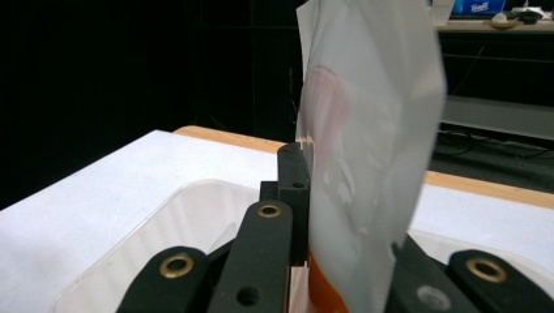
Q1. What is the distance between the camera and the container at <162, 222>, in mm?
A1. Approximately 204 mm.

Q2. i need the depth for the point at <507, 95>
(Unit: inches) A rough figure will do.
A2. Approximately 56 in.

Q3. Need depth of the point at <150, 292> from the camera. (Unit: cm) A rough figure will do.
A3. Approximately 5 cm.

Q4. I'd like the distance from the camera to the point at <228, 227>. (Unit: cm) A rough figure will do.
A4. Approximately 23 cm.

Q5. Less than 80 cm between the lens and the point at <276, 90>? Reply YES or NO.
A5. NO.

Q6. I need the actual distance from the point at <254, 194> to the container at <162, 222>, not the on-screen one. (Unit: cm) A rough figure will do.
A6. Approximately 7 cm.

